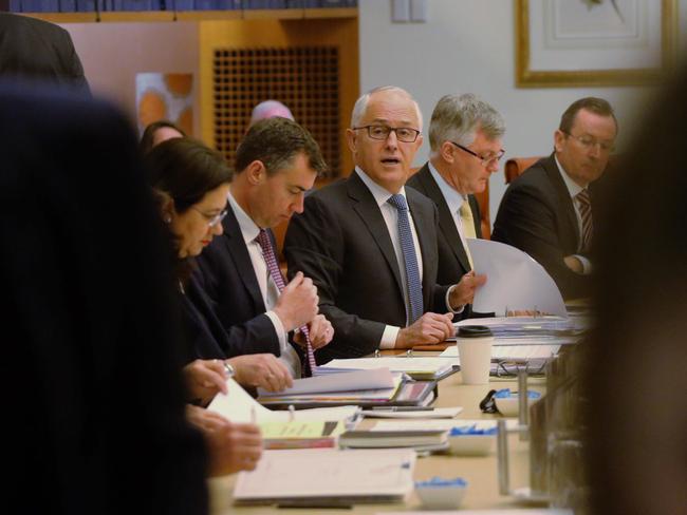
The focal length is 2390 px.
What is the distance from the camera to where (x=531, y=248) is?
424 inches

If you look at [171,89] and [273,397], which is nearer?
[273,397]

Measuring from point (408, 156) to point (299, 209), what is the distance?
1.49 metres

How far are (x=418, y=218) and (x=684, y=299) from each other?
8.43 metres

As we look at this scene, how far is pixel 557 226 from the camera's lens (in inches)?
425

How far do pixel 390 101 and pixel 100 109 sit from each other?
319 inches

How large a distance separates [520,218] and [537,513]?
24.9ft

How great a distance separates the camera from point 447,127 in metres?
11.0

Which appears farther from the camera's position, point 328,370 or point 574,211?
point 574,211

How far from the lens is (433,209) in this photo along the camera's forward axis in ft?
31.6

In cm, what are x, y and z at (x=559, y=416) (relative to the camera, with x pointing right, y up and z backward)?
(29, -21, -316)

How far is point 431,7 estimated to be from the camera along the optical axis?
14.5 m

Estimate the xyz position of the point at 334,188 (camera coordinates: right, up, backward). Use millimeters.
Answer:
(-34, 258, -8922)

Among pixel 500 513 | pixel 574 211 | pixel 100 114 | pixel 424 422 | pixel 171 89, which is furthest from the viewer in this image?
pixel 171 89

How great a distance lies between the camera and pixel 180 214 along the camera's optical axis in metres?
5.93

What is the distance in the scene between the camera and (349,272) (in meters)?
8.71

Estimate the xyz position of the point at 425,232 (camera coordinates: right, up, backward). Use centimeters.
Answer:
(32, 10, -921)

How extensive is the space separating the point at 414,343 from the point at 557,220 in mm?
3013

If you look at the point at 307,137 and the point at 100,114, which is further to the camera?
the point at 307,137

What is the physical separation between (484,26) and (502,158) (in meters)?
0.82

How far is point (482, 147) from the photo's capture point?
10922 mm

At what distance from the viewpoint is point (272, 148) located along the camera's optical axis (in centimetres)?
780

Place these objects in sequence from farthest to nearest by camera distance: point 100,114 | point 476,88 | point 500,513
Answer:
point 476,88 > point 500,513 > point 100,114
